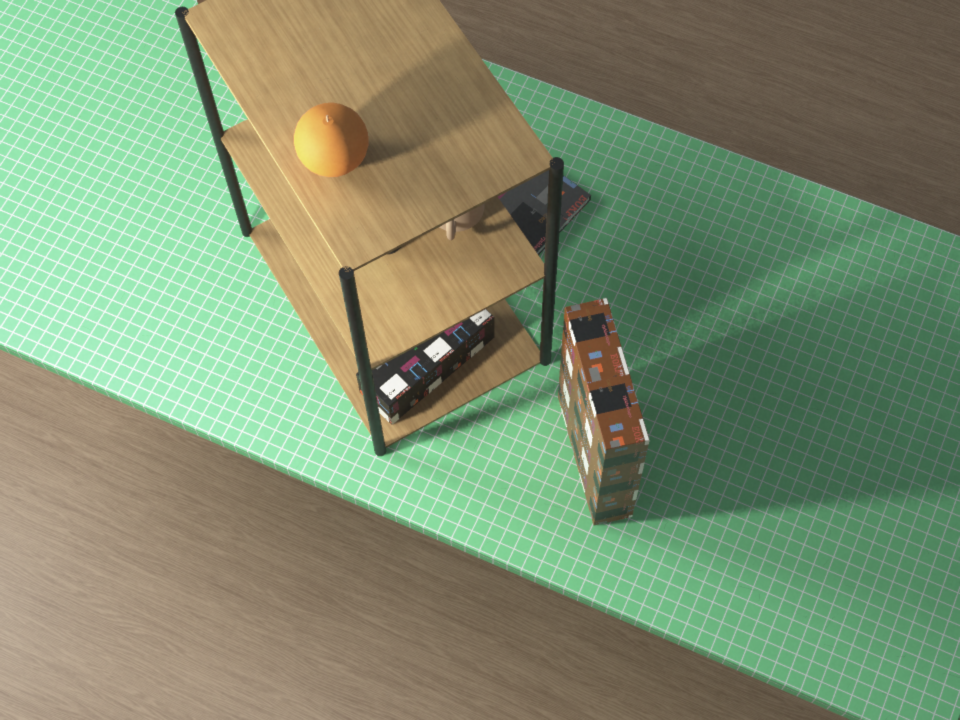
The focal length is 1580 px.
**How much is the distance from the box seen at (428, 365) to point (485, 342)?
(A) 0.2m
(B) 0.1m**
B

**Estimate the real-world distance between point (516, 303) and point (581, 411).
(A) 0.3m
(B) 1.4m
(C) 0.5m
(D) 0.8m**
A

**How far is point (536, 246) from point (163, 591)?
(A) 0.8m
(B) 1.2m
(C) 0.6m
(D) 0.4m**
B

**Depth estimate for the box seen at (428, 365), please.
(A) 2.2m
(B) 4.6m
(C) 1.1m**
A

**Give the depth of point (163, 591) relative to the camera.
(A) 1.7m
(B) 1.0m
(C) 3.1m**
C

